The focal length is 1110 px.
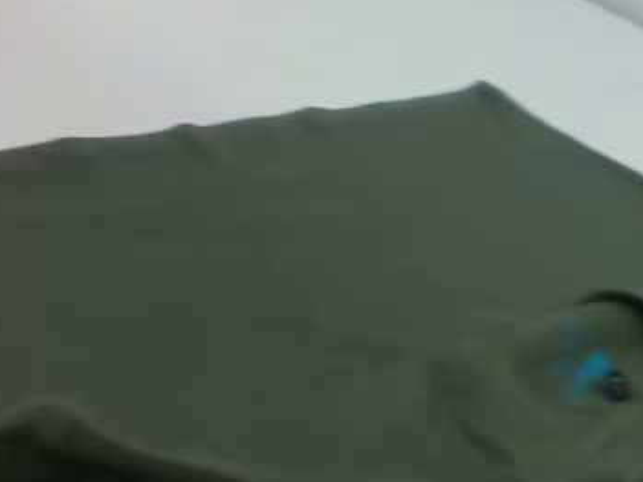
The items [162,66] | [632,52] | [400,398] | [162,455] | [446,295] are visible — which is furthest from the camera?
[632,52]

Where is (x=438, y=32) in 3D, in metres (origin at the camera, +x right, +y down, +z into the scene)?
(0.087, -0.154, 0.829)

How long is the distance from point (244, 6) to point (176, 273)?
0.364 meters

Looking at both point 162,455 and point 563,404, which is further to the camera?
point 563,404

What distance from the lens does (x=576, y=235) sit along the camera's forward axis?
56.6cm

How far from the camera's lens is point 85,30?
651 millimetres

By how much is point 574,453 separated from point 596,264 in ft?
0.554

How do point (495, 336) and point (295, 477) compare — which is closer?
point (295, 477)

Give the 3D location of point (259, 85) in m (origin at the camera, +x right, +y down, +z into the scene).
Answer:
(-0.035, -0.089, 0.645)

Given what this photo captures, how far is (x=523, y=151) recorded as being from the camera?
0.653 m

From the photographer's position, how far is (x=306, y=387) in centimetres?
40.1

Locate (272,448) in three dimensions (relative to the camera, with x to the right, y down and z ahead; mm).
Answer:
(-16, 68, 365)

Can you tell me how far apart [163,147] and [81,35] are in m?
0.138

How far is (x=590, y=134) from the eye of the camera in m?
0.711

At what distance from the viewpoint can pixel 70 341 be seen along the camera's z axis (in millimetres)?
392

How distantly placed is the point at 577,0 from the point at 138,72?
539mm

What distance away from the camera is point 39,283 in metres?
0.418

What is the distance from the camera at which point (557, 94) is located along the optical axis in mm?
768

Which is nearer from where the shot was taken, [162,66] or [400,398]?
[400,398]

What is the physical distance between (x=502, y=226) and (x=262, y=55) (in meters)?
0.213

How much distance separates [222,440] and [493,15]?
0.620m

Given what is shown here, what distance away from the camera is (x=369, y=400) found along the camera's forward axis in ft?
1.315

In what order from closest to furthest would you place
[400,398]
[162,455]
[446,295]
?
[162,455] → [400,398] → [446,295]
